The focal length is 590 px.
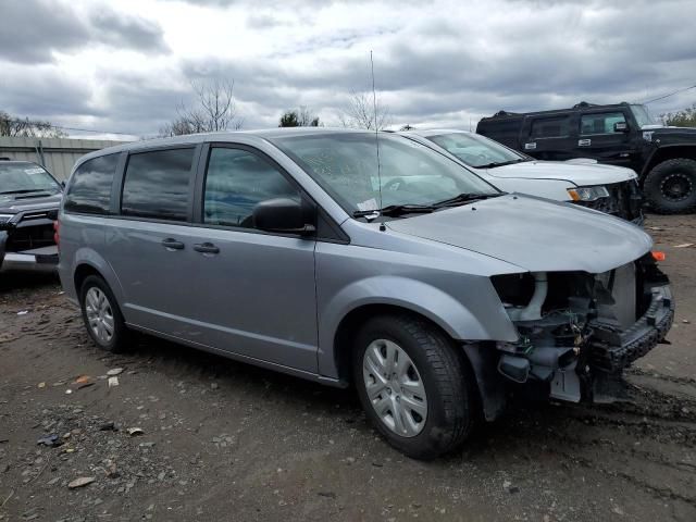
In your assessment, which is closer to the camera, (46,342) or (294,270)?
(294,270)

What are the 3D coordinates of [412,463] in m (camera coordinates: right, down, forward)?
(0.33, 1.03, 3.00)

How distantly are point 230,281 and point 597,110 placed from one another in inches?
374

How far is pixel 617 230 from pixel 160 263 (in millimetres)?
2950

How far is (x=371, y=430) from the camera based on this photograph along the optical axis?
3.39 meters

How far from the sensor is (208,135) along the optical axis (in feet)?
13.2

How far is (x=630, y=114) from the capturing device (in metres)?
10.8

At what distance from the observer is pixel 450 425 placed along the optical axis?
2.80 m

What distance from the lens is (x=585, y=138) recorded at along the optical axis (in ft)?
36.3

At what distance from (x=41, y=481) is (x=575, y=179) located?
5.64 m

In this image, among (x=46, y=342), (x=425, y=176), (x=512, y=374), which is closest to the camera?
(x=512, y=374)

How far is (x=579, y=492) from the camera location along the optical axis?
2.69 meters

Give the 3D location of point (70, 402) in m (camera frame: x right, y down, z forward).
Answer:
(-1.95, 1.00, 4.15)

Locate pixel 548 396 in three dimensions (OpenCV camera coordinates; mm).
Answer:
(909, 613, 2676)

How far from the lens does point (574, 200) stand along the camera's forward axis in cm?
623

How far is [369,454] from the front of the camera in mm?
3143

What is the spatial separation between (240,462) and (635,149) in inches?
394

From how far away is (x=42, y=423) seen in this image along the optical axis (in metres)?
3.83

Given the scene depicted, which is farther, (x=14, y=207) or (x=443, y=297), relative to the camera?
(x=14, y=207)

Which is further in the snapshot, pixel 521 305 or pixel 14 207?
pixel 14 207

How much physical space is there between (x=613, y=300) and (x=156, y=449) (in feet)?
8.63

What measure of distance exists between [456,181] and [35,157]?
16739 mm

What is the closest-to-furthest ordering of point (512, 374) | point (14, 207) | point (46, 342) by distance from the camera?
1. point (512, 374)
2. point (46, 342)
3. point (14, 207)
